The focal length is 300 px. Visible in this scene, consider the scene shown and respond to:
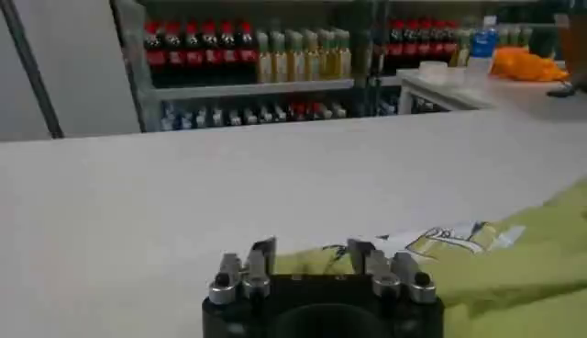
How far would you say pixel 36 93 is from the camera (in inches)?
64.44

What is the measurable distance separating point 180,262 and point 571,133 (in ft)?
2.469

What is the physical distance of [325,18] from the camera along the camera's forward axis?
1535 millimetres

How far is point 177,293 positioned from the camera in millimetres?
268

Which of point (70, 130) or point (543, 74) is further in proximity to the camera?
point (70, 130)

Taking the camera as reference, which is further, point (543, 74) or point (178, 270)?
point (543, 74)

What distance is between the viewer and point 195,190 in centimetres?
41.8

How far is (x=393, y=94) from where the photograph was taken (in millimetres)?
1552

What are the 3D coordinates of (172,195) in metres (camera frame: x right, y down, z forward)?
(-0.161, 0.034, 0.409)

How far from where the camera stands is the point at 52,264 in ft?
0.983

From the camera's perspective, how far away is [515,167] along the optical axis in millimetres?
475

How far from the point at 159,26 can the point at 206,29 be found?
0.188m

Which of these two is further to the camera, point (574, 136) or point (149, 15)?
point (149, 15)

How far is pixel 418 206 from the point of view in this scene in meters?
0.383

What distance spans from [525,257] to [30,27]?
2139 mm

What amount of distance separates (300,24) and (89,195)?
4.549ft

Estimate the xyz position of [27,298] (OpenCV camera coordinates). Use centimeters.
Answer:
(-23.2, 11.3, 26.4)

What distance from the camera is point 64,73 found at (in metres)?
1.634

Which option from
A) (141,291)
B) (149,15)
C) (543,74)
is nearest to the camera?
(141,291)

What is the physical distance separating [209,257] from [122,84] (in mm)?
1746

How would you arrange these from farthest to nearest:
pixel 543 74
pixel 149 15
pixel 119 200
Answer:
1. pixel 149 15
2. pixel 543 74
3. pixel 119 200

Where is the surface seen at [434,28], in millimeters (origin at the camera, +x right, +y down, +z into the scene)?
(669, -662, 1413)

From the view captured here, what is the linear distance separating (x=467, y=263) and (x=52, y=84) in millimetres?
2087
